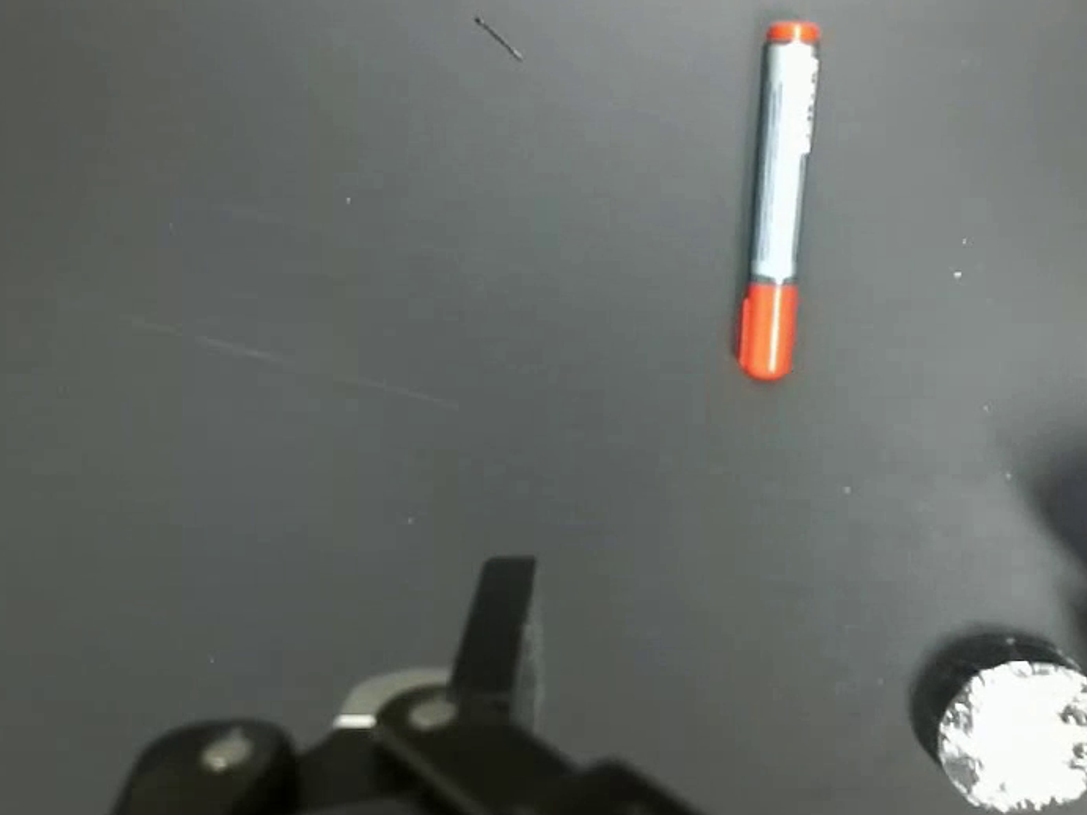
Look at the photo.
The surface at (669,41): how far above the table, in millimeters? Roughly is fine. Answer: Its height is 0 mm.
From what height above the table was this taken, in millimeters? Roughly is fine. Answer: The camera is at 462 mm.
